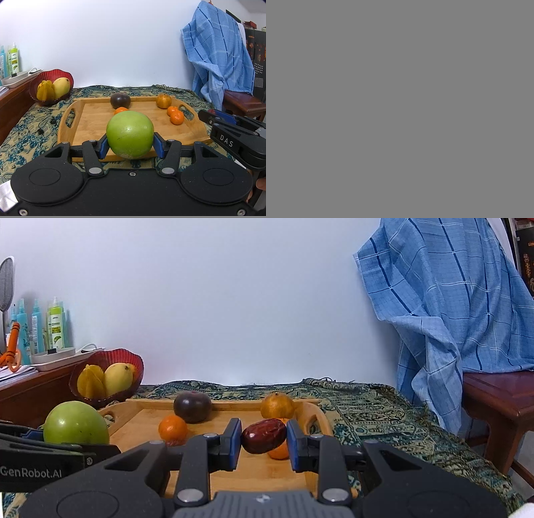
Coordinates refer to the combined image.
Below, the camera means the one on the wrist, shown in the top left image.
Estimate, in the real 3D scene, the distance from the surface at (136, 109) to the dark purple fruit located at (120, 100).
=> about 62 millimeters
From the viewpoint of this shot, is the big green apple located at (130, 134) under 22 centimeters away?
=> yep
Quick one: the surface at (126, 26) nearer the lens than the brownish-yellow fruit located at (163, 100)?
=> nope
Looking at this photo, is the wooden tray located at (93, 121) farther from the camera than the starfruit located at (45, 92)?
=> nope
